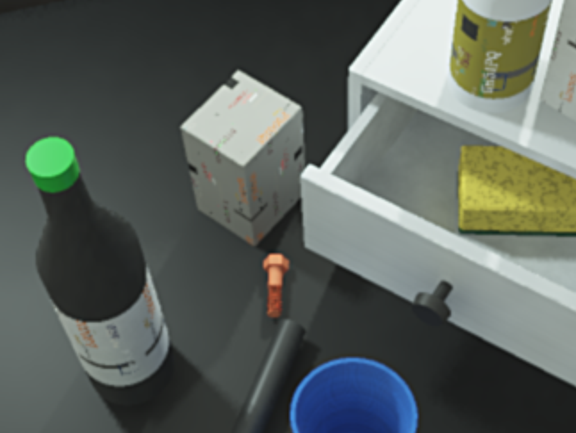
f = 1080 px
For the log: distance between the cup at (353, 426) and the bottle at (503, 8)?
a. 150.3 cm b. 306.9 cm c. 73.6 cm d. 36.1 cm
d
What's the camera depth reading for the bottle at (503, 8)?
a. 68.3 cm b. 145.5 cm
a
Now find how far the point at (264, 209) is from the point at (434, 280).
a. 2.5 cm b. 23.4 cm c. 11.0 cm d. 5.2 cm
b
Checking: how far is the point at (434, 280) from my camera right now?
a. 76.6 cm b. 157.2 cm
a
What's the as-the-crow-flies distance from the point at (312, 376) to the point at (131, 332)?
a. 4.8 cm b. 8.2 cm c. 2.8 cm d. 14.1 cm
d
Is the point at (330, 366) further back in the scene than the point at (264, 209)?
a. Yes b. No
b
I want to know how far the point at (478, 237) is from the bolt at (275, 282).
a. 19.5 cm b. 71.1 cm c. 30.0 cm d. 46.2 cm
a
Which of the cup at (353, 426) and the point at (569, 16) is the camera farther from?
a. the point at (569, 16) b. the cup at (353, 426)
b
